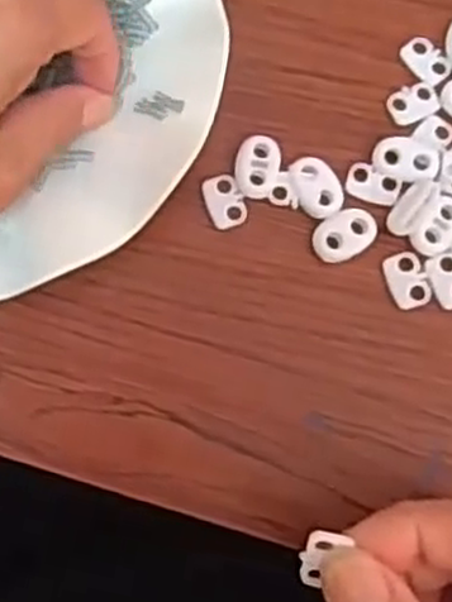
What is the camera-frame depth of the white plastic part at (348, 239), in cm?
31.9
